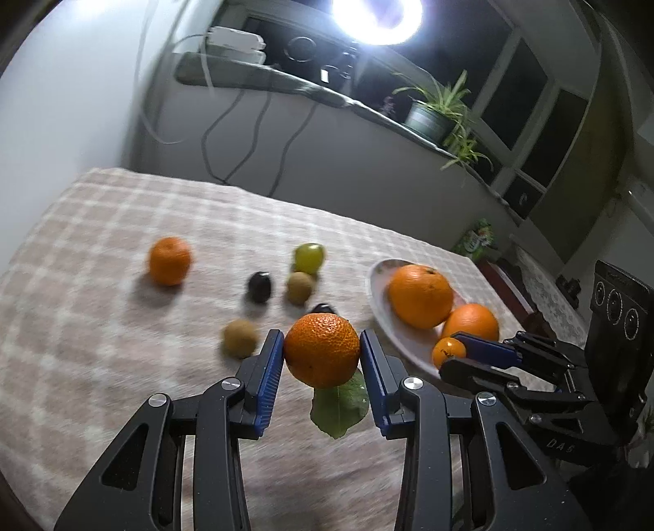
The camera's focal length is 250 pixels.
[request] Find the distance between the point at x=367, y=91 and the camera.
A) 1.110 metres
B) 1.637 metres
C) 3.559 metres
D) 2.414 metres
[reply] A) 1.110 metres
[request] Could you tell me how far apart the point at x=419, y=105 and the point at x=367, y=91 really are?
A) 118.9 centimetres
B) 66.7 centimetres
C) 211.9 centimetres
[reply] B) 66.7 centimetres
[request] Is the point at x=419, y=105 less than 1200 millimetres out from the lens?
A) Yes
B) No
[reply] A) Yes
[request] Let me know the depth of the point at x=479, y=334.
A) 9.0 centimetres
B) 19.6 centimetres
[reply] B) 19.6 centimetres
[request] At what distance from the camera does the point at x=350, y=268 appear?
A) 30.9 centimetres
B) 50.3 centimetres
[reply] A) 30.9 centimetres
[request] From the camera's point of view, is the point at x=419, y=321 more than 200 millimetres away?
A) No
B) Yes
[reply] B) Yes
